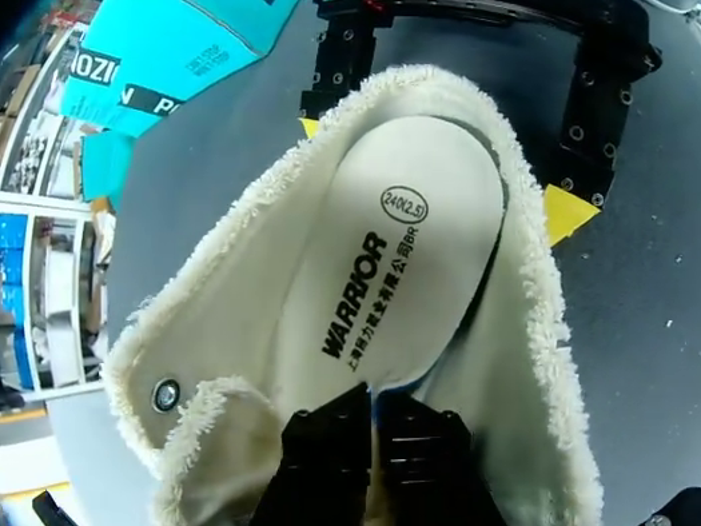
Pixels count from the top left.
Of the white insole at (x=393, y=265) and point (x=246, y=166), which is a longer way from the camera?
Looks like point (x=246, y=166).
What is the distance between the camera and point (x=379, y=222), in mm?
It's roughly 100 millimetres from the lens.
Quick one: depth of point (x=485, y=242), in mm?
That's 86 millimetres.
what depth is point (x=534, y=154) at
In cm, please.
About 10 centimetres from the camera.
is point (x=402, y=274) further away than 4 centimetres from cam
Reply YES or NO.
YES
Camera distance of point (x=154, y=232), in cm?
24 centimetres or so.
